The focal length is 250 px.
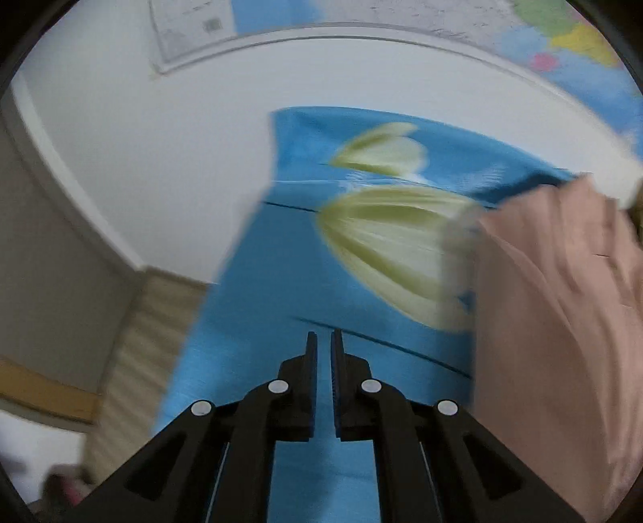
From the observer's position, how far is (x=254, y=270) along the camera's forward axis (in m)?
0.192

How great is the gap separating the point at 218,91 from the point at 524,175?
0.414 m

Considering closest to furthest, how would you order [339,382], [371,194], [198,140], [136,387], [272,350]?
[339,382]
[272,350]
[371,194]
[198,140]
[136,387]

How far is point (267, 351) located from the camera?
0.522ft

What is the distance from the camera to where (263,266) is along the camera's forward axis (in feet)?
0.635

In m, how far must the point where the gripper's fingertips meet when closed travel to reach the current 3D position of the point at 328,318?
0.037

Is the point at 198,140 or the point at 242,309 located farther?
the point at 198,140

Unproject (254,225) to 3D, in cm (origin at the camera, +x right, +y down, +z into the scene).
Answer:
(-6.2, -4.4, 21.7)

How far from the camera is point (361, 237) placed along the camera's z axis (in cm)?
19.9

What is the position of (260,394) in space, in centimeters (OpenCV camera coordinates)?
(-1.9, 3.7, 6.8)

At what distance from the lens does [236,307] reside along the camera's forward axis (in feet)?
0.580

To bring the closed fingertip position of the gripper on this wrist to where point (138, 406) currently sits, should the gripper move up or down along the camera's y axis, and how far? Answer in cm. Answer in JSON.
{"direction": "down", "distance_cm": 55.5}

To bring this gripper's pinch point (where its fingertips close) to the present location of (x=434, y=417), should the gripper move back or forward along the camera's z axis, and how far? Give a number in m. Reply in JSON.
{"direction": "back", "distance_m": 0.072}

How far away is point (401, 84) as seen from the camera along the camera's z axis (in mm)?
201

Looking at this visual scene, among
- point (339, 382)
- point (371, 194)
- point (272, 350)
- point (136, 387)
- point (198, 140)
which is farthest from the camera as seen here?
point (136, 387)

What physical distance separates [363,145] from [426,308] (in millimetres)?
207

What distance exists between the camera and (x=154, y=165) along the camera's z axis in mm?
418

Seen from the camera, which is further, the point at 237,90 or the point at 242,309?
the point at 237,90

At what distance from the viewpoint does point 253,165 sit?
36.9cm

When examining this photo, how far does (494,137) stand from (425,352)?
0.257 meters

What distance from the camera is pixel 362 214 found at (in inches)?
8.31

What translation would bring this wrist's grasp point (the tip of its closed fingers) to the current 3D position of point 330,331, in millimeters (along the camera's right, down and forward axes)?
(5, 4, 32)

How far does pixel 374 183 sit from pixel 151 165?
49.4cm

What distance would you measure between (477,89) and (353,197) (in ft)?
0.632

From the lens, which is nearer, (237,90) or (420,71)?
(420,71)

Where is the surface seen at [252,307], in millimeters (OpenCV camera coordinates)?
(-51, 25, 176)

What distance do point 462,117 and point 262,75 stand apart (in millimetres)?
243
